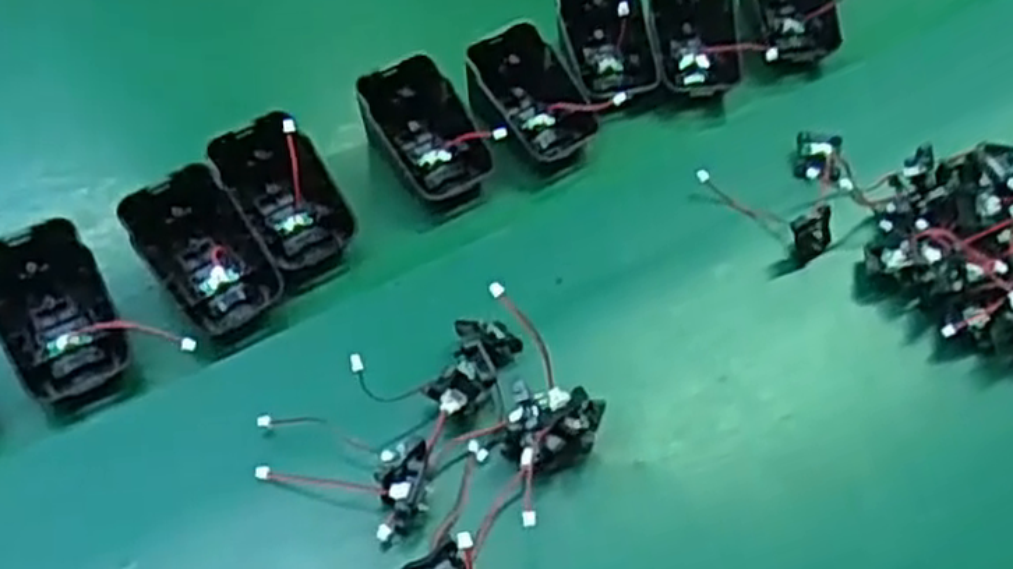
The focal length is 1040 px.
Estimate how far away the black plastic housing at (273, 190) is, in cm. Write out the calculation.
Opposite edges: (245, 125), (325, 262)
Physical span ≈ 7.0 cm
Span in the image = √((325 - 245)² + (262 - 125)²) = 159 px
Depth = focal length · physical span / span in the image = 1040 · 7.0 / 159 = 45.8 cm
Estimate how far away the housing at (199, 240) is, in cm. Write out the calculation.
Opposite edges: (155, 184), (251, 326)
Physical span ≈ 7.3 cm
Span in the image = √((251 - 155)² + (326 - 184)²) = 171 px
Depth = focal length · physical span / span in the image = 1040 · 7.3 / 171 = 44.4 cm
